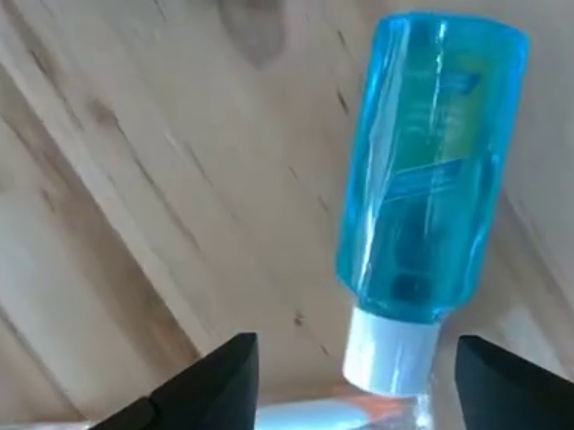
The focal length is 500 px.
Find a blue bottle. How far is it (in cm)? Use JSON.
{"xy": [449, 58], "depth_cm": 11.2}
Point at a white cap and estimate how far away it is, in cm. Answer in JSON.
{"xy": [391, 349], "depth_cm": 12.4}
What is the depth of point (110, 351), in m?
0.148
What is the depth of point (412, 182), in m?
0.116
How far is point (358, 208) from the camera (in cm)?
12.2
